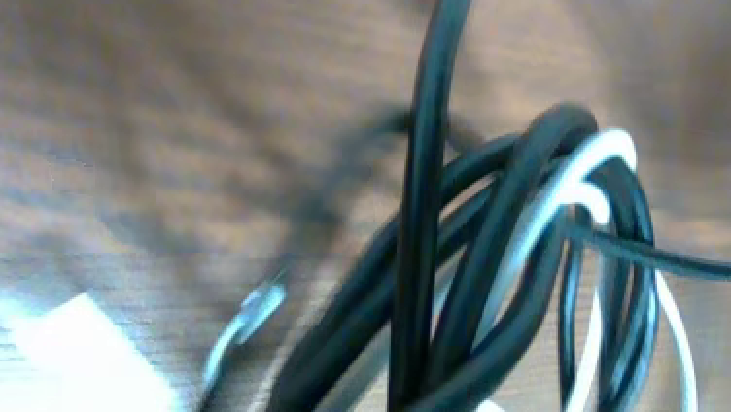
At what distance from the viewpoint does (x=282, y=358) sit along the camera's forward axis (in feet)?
0.737

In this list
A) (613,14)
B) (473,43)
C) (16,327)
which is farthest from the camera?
(613,14)

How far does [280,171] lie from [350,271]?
0.044 metres

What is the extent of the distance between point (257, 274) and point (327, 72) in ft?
0.249

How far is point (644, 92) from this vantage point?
29.9cm

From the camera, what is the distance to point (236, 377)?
0.218 m

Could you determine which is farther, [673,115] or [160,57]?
[673,115]

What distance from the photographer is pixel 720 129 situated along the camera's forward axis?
0.324 m

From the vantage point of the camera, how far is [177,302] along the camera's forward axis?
0.686ft

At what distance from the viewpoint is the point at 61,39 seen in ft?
0.636

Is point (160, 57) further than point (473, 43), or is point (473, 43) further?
point (473, 43)

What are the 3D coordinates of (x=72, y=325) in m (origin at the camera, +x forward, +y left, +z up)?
(0.196, 0.089, -0.036)

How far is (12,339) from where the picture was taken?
19.0cm

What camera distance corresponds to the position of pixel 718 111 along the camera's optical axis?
1.060 ft

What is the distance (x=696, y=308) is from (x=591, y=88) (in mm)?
134

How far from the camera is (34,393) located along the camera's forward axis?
19.2 centimetres

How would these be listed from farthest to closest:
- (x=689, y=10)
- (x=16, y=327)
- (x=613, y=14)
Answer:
(x=689, y=10) → (x=613, y=14) → (x=16, y=327)

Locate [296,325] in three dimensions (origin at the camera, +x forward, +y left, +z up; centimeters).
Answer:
(22.7, 2.4, -4.3)

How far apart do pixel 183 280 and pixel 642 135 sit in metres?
0.221

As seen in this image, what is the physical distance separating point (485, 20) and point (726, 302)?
20.9 cm

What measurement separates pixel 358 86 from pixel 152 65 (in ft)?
0.233

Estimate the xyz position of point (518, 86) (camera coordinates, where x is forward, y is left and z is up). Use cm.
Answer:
(26.6, -6.5, 5.1)

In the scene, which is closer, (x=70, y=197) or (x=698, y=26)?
(x=70, y=197)
